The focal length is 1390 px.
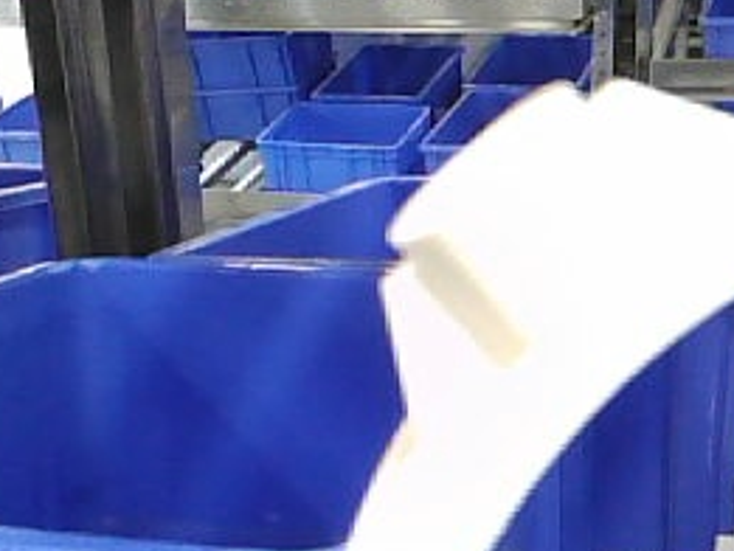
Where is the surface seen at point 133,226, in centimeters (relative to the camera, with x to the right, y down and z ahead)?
(-16.8, -3.5, 100.6)

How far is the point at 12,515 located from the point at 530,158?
26.92 inches

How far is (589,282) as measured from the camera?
101 mm

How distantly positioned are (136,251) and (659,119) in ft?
3.02

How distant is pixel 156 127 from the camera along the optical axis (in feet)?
3.25

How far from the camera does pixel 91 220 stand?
3.225ft

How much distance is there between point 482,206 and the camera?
4.29 inches

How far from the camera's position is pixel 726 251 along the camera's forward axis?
98 mm

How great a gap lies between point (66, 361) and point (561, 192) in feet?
2.38

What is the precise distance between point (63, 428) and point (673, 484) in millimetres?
345

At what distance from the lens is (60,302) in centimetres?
79.6

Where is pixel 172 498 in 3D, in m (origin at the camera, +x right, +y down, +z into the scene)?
(-0.114, 0.132, 0.813)

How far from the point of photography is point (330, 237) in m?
1.10

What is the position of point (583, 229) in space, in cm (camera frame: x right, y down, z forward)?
(1.6, -0.3, 10.3)

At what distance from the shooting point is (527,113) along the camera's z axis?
0.380ft

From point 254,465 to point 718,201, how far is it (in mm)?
709

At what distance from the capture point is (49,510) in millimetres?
787
